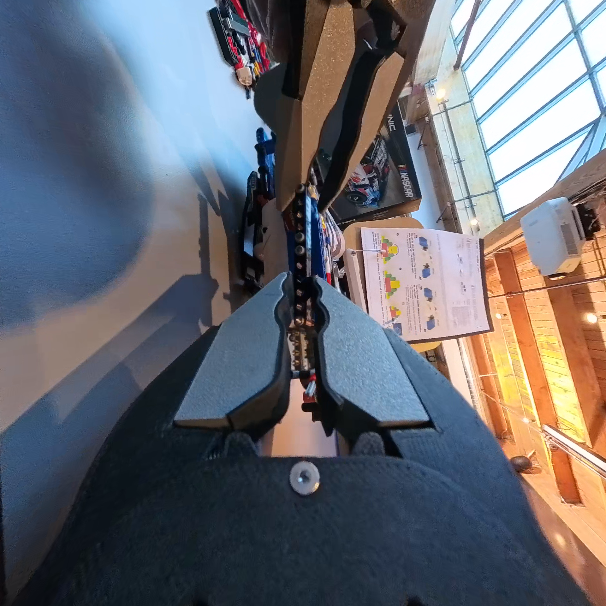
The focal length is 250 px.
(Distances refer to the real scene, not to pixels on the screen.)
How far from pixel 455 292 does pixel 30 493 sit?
31.19 inches

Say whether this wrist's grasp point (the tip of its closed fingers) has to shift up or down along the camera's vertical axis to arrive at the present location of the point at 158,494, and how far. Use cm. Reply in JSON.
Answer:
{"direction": "down", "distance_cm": 4.9}

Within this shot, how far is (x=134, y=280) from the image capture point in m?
0.111

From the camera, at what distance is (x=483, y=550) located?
0.041 meters

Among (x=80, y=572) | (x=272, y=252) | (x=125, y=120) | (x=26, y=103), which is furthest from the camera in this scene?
(x=272, y=252)

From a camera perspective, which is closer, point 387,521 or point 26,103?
point 387,521

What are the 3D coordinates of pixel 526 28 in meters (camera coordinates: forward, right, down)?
(4.809, 4.235, -5.191)

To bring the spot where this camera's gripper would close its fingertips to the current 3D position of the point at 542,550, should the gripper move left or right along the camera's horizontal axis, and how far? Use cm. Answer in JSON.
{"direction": "right", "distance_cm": 4.2}

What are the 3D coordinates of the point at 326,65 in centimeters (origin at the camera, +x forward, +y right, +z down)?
(12.4, 1.1, -11.6)

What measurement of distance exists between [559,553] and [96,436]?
645.1 centimetres

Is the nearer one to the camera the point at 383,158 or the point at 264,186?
the point at 264,186

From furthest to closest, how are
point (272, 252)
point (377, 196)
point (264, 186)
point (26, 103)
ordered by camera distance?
point (377, 196) > point (264, 186) > point (272, 252) > point (26, 103)

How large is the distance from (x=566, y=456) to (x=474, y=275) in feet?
20.304

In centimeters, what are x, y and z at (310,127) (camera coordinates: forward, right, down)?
(13.9, 0.4, -9.6)

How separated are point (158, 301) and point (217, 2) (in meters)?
0.356

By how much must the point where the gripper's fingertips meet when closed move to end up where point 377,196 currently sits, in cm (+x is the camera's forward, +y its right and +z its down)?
(50.9, 19.3, -26.4)

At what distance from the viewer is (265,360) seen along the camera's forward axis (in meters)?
0.081

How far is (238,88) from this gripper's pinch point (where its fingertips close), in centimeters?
27.6

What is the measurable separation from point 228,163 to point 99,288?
17.5 centimetres

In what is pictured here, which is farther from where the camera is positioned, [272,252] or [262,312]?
[272,252]

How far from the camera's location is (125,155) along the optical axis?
12.0 centimetres

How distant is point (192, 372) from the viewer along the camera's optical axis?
0.077 metres

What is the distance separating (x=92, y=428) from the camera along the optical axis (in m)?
0.085

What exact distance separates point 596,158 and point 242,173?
3.517 metres

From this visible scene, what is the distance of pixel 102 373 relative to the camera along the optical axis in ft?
0.300

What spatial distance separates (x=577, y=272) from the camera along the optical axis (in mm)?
3450

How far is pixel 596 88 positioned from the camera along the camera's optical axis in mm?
4134
